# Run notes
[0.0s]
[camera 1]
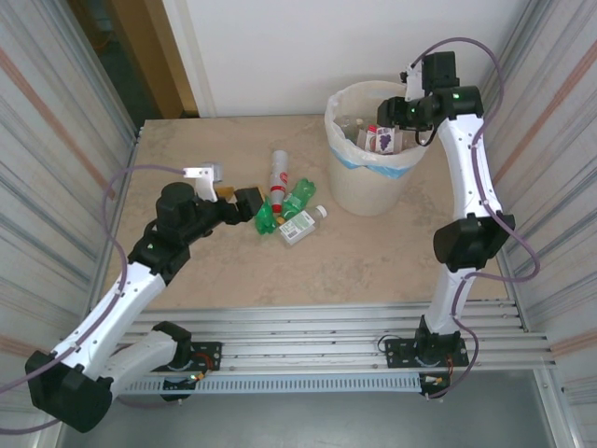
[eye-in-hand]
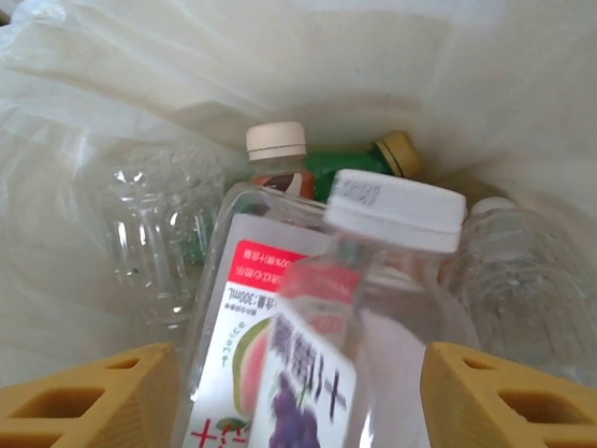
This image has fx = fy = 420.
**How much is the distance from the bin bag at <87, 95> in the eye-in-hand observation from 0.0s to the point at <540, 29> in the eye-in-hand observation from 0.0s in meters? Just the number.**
0.175

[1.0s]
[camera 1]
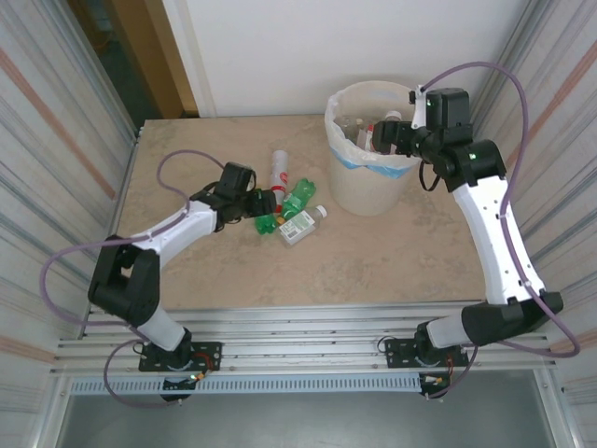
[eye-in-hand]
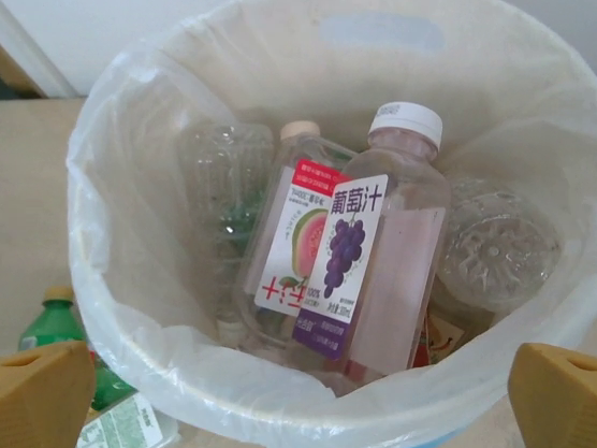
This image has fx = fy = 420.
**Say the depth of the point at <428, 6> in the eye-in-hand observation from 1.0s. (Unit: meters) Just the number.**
0.260

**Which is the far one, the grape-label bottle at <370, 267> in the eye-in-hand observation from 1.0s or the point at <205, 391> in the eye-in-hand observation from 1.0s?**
grape-label bottle at <370, 267> in the eye-in-hand observation from 1.0s

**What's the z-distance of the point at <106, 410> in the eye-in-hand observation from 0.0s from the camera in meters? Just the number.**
0.065

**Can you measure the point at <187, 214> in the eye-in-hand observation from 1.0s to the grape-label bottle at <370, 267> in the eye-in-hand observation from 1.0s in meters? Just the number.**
0.152

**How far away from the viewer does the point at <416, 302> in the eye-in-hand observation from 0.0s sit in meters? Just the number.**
0.125

